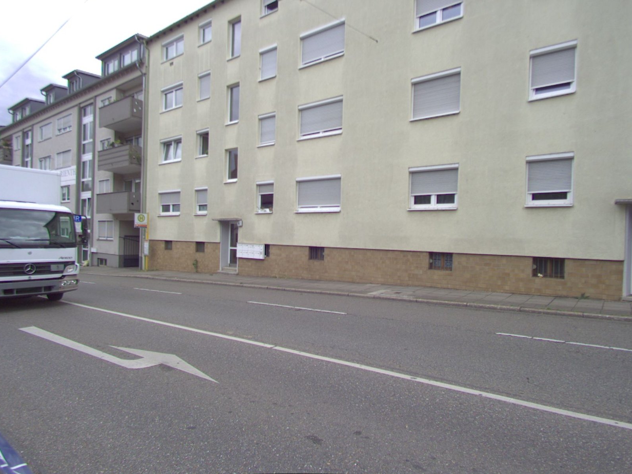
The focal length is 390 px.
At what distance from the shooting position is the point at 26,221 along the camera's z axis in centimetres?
1049

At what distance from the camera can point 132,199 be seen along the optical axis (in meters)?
23.1

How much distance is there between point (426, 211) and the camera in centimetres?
1289

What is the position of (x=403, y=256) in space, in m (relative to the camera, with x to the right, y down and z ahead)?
(2.94, 0.64, 13.36)

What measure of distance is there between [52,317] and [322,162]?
10460 mm

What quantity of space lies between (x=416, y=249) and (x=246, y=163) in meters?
8.96

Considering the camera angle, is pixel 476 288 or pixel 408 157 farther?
pixel 408 157

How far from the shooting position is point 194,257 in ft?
66.4

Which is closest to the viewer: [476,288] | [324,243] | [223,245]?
[476,288]

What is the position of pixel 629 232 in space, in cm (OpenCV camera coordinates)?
(762, -12, 993)

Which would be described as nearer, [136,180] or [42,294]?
[42,294]

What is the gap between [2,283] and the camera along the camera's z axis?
8757 millimetres

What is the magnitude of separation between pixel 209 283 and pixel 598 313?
41.8 feet

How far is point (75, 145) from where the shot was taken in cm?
2956

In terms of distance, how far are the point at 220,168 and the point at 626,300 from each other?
15988mm

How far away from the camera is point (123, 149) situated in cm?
2307

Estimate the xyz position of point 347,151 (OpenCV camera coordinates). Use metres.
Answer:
(1.17, -3.10, 14.75)

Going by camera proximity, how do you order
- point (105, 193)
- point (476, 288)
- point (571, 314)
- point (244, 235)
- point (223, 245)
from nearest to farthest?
1. point (571, 314)
2. point (476, 288)
3. point (244, 235)
4. point (223, 245)
5. point (105, 193)

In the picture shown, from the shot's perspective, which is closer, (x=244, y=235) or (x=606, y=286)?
(x=606, y=286)

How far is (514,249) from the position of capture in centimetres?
1137

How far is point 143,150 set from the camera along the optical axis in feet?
77.2

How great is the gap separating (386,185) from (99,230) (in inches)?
869

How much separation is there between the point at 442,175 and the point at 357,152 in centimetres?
326
